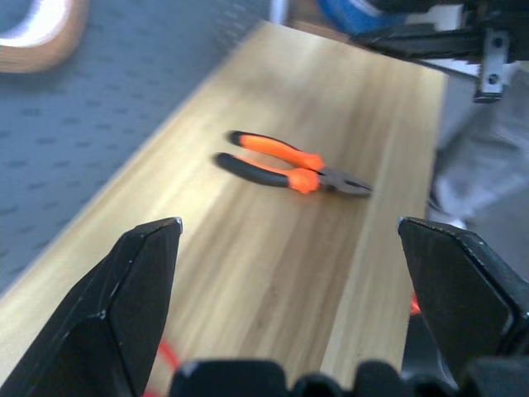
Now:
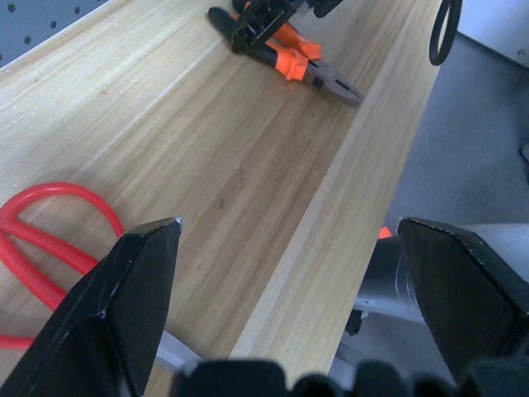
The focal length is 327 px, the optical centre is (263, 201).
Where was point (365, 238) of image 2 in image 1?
[394, 336]
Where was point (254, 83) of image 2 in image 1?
[272, 200]
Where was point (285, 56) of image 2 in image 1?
[295, 176]
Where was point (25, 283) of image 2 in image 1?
out of view
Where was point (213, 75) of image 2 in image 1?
[236, 200]
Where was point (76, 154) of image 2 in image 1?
hidden
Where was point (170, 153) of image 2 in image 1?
[210, 282]
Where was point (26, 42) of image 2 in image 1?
[83, 202]
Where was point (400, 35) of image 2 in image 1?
[393, 126]
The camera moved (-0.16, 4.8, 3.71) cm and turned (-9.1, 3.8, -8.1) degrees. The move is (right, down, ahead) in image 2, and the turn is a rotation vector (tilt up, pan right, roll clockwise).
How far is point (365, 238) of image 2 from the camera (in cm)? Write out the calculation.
Same point in image 1: (394, 336)
Lens distortion: small
Corrected for the turn = (394, 336) rotated by (9.1, -3.8, 8.1) degrees = (348, 291)
Disparity in y = 291 - 238 = 53 px
Pixels from centre = 291 - 201 = 90 px
Depth = (focal length * move down - pixels from centre * move ahead) / disparity = (327 * 4.8 - 90 * 3.71) / 53 = (1569.6 - 333.9) / 53 = 1235.7 / 53 = 23.3 cm
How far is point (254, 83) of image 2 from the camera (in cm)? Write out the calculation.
Same point in image 1: (272, 200)
Lens distortion: small
Corrected for the turn = (272, 200) rotated by (9.1, -3.8, 8.1) degrees = (254, 148)
Disparity in y = 148 - 83 = 65 px
Pixels from centre = 148 - 201 = -53 px
Depth = (focal length * move down - pixels from centre * move ahead) / disparity = (327 * 4.8 - (-53) * 3.71) / 65 = (1569.6 - (-196.63)) / 65 = 1766.23 / 65 = 27.2 cm
